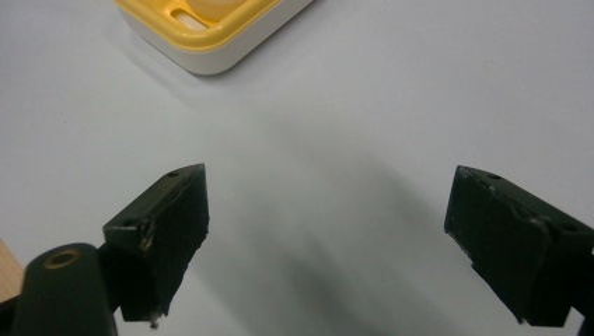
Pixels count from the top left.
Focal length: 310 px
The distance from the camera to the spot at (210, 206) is 16 cm.
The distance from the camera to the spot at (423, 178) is 17 cm.
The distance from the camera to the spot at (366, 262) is 15 cm.
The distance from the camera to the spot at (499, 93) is 20 cm.
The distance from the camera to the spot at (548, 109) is 19 cm.
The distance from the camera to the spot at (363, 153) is 18 cm.
